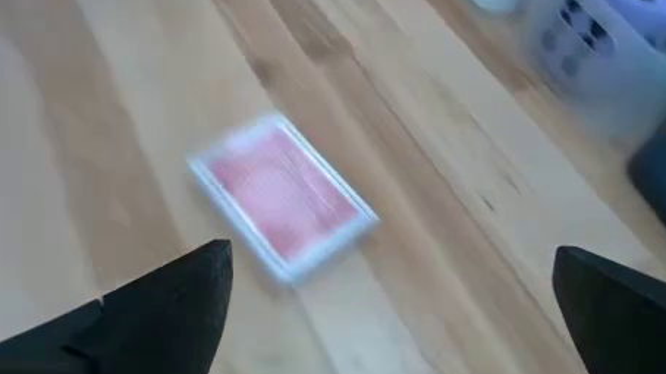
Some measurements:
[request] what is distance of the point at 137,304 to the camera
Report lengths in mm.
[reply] 74 millimeters
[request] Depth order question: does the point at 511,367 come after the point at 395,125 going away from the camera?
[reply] No
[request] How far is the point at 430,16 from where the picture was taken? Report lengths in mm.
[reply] 404 millimeters
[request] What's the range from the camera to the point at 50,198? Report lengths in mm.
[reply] 268 millimeters
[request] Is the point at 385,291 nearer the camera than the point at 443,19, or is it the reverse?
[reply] The point at 385,291
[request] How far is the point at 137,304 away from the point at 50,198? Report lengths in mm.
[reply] 231 millimeters
